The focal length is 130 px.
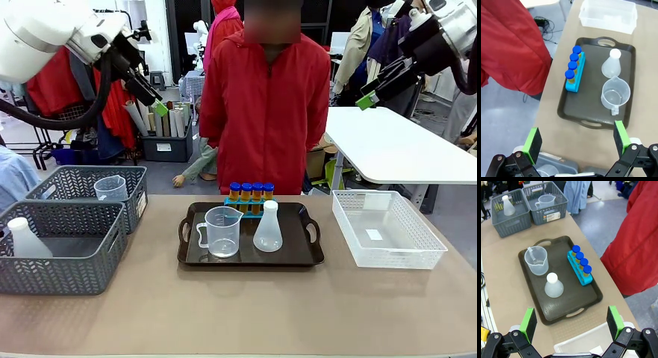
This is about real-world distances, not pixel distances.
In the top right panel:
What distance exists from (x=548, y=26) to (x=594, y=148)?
192.6cm

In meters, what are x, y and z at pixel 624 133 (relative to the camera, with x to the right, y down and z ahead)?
(0.051, 0.041, 0.112)

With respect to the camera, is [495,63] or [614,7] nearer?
[495,63]

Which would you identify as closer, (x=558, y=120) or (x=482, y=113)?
(x=558, y=120)

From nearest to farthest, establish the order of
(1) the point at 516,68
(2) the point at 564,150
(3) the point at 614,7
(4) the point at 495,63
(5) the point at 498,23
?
(5) the point at 498,23 < (4) the point at 495,63 < (2) the point at 564,150 < (1) the point at 516,68 < (3) the point at 614,7

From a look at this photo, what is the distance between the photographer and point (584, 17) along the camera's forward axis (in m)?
0.599

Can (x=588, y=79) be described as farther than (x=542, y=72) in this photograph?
No

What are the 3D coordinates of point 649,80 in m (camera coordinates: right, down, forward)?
(0.361, -0.037, 0.529)

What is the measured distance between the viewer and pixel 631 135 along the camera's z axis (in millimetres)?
477

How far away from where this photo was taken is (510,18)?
423 mm

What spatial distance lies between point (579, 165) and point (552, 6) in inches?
94.75

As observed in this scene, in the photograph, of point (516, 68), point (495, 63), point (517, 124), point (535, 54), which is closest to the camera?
point (495, 63)

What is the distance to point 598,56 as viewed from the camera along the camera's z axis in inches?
23.56

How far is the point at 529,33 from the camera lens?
1.765 feet

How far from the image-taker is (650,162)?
0.076 metres

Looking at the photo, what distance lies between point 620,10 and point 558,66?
1.624 ft

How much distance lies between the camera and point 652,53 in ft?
1.846

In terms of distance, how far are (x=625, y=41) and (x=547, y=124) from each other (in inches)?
21.35

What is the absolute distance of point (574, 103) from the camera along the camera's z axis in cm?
55.4

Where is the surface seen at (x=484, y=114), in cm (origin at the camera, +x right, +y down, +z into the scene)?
(-125.3, 38.4, 168.6)

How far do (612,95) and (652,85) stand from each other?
0.654 feet

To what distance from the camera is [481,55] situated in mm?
396
